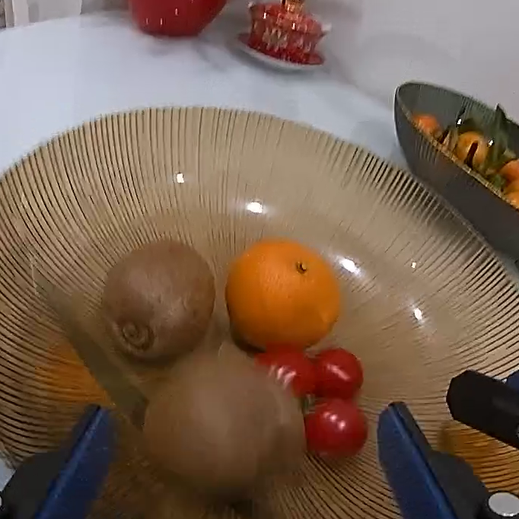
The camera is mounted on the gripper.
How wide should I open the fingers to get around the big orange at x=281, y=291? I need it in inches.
Around 2.2 in.
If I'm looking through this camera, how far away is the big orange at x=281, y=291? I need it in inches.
Around 8.5 in.
